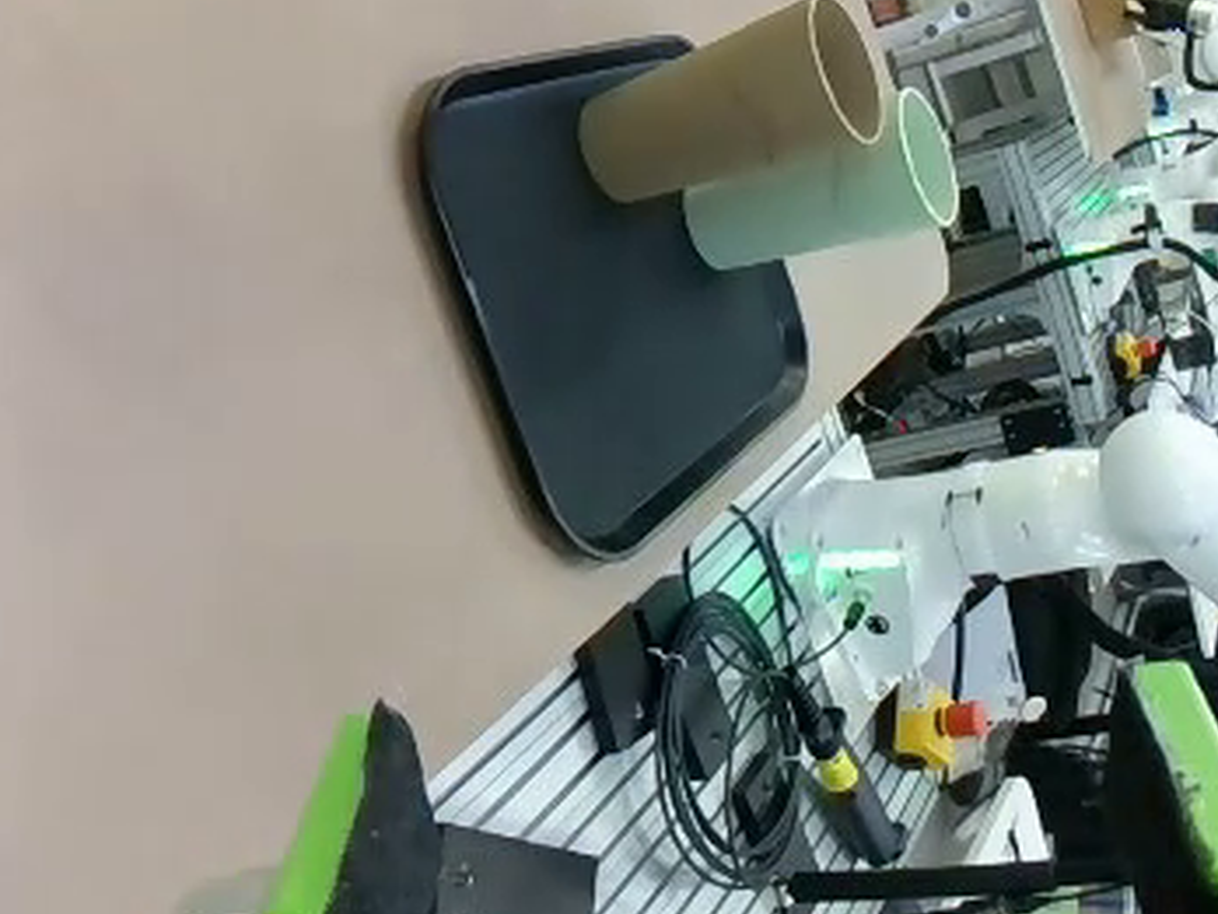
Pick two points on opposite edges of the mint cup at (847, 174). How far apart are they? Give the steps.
True size ≈ 17.4 cm
Edge pixels: (684, 207), (951, 154)
Apparent size = √((951 - 684)² + (207 - 154)²) = 272 px
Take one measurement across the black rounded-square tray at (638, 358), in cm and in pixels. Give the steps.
True size ≈ 26.3 cm
Edge pixels: (536, 59), (697, 488)
Apparent size = √((697 - 536)² + (488 - 59)²) = 458 px
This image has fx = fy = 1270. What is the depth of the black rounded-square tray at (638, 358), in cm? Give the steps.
Distance = focal length × true size / apparent size = 1270 × 26.3 / 458 = 72.9 cm
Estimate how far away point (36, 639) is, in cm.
37.6
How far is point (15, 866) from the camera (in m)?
0.35
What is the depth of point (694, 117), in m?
0.67
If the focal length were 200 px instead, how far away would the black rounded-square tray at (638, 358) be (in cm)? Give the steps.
Distance = focal length × true size / apparent size = 200 × 26.3 / 458 = 11.5 cm
